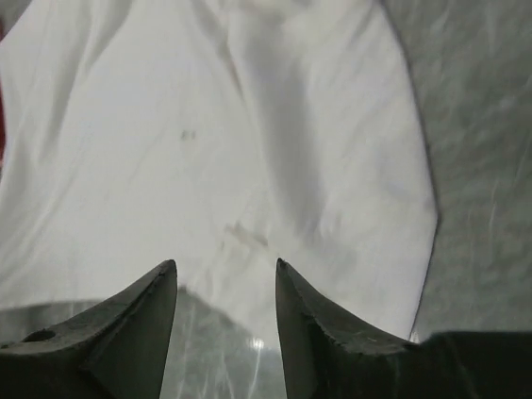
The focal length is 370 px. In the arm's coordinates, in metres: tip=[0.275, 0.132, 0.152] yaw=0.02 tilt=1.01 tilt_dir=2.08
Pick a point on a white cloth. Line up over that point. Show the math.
White cloth: pixel (223, 137)
Spot straight below the gripper: (354, 245)
Offset right in the picture ~ -0.117 m
Offset up in the picture ~ 0.090 m
Picture right, in the arm's axes = (cos(yaw), sin(yaw)) = (cos(0.02), sin(0.02)) = (1.000, 0.020)
Picture up, in the arm's axes = (-sin(yaw), cos(yaw)) = (-0.020, 1.000)
Move = offset right * picture right + offset up * picture up = -0.117 * (1.000, 0.020) + 0.090 * (-0.020, 1.000) = (-0.119, 0.088) m
Target = tip + move = (0.275, 0.132) + (-0.119, 0.088) = (0.156, 0.220) m
Length of the move = sqrt((-0.119)**2 + 0.088**2) = 0.148 m
Already lined up (within 0.02 m)? 0.148 >= 0.02, so no
